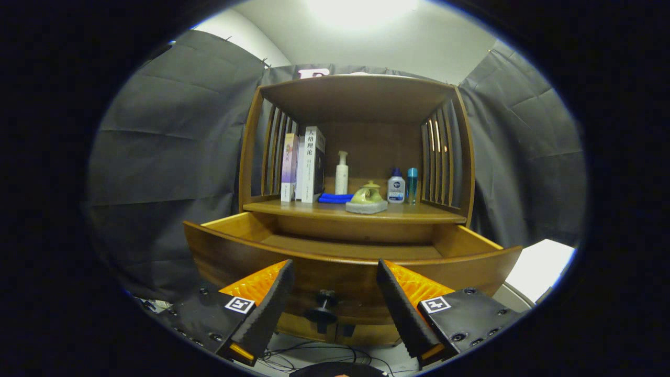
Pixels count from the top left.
Operator: Say which is nearer to the lens: pixel x=246, y=292 or pixel x=437, y=274.
(A) pixel x=246, y=292
(B) pixel x=437, y=274
Robot: (A)
Operator: Who's closer to the camera, pixel x=484, y=171 or pixel x=269, y=96?
(A) pixel x=484, y=171
(B) pixel x=269, y=96
Robot: (B)
Operator: In the actual world, pixel x=484, y=171 is how far from pixel x=246, y=292?
(A) 124.3 centimetres
(B) 180.6 centimetres
Robot: (A)
Operator: how far away is pixel x=462, y=262 from the camera in this shot
(A) 29.8 centimetres
(B) 13.8 centimetres
Robot: (B)
Operator: Estimate the true distance between pixel x=437, y=274 and pixel x=384, y=123.
(A) 125.1 centimetres
(B) 67.4 centimetres
(C) 430.9 centimetres
(D) 232.2 centimetres
Robot: (B)
Operator: Camera-wise, pixel x=314, y=259 or pixel x=384, y=123, which is closer?
(A) pixel x=314, y=259
(B) pixel x=384, y=123
Robot: (A)
Operator: Give me the direct distance from pixel x=314, y=259 to pixel x=462, y=262.
(A) 106.0 centimetres
(B) 56.5 centimetres
(C) 30.1 centimetres
(D) 16.0 centimetres
Robot: (D)
